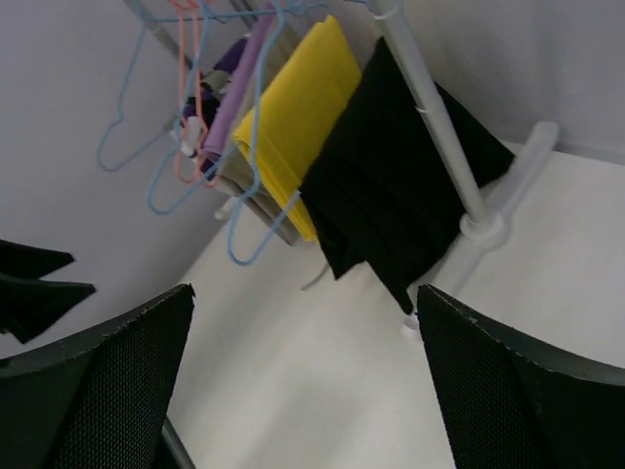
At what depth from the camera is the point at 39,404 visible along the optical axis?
64mm

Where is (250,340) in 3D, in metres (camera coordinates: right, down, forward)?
(-0.107, 0.177, 0.661)

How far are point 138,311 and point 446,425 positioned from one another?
0.325 ft

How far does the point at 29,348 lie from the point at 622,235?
3.347ft

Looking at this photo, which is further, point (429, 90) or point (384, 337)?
point (384, 337)

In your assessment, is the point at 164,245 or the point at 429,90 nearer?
the point at 429,90

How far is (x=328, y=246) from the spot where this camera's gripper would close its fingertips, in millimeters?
345

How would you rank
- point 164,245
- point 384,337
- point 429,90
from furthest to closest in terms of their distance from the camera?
point 164,245
point 384,337
point 429,90

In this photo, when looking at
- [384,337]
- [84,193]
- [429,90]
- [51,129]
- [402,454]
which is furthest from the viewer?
[84,193]

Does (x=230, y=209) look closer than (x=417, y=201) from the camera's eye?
No

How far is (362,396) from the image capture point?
0.518 meters

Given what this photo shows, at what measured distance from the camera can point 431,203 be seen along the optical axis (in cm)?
49.2

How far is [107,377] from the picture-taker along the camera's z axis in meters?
0.085

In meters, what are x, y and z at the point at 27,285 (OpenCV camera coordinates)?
(-0.289, 0.049, 0.384)

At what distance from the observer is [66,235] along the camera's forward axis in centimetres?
73.0

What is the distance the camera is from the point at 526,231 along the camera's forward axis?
0.515 meters

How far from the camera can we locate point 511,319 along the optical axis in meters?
0.472

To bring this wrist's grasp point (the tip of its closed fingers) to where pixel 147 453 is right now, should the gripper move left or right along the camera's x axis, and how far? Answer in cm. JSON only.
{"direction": "left", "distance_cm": 4.3}

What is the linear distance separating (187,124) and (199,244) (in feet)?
1.250

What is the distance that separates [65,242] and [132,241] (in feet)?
0.403

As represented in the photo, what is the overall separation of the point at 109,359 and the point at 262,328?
59.2 centimetres

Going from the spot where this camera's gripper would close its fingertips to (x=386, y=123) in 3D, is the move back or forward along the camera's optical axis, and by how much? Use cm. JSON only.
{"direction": "forward", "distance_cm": 28.3}

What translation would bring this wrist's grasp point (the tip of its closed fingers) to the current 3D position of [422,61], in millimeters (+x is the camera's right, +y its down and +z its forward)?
(99, -174, 181)

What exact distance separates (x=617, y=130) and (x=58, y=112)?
0.848 metres

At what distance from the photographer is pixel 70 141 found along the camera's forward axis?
26.61 inches

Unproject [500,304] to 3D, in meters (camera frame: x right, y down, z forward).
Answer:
(0.241, 0.085, 0.487)

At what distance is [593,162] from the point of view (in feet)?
1.692
